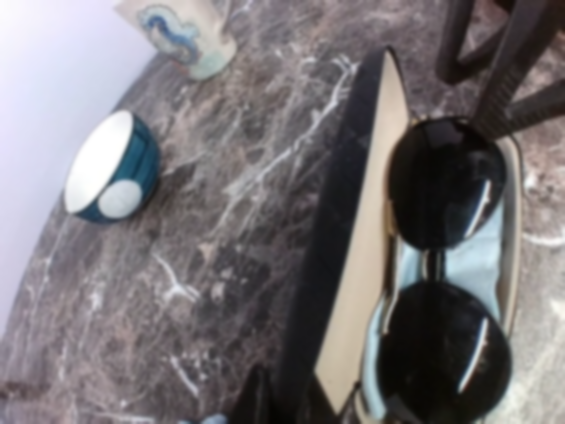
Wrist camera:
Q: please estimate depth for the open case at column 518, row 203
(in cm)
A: Roughly 10.3 cm.
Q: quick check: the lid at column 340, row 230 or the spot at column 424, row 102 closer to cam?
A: The lid at column 340, row 230.
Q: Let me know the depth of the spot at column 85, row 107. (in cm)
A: Roughly 41.7 cm.
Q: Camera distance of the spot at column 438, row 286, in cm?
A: Roughly 10.4 cm.
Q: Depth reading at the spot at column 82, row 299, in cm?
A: Roughly 28.1 cm.
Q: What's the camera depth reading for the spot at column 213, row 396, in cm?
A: Roughly 17.9 cm.
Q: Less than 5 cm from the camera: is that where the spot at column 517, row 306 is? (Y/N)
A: N.
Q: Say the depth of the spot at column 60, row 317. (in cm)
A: Roughly 29.1 cm.
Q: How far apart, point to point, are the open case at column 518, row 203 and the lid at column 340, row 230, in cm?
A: Roughly 9.3 cm.
